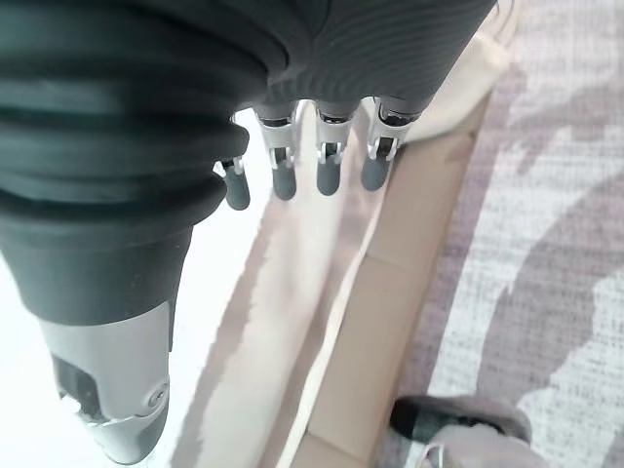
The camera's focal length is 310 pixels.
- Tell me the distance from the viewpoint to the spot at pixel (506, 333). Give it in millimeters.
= 559
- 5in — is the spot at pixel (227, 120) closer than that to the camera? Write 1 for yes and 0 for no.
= 1
